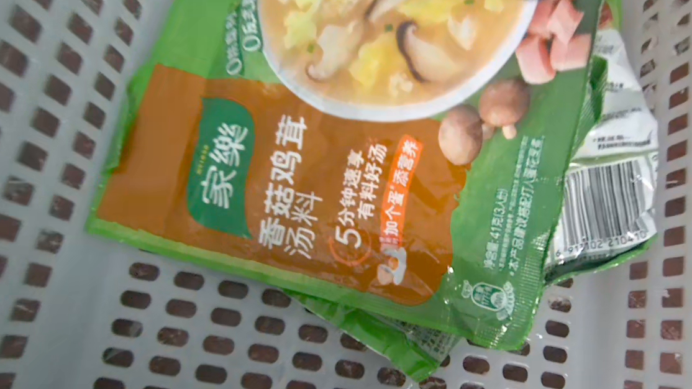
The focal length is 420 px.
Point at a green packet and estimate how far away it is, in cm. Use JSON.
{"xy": [350, 119], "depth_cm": 13.7}
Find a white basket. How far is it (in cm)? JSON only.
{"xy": [31, 363], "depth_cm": 13.2}
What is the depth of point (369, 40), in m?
0.138
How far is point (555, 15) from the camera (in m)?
0.137
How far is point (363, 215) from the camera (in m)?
0.135
